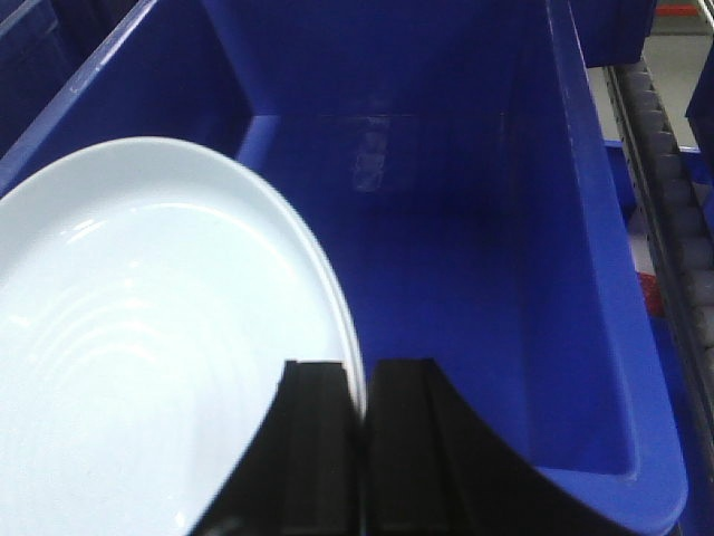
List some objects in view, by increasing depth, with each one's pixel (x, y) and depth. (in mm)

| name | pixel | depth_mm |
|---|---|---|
| blue plastic bin | [36, 60] | 514 |
| blue plastic bin | [700, 112] | 544 |
| blue plastic bin | [447, 161] | 555 |
| blue plastic bin | [609, 31] | 573 |

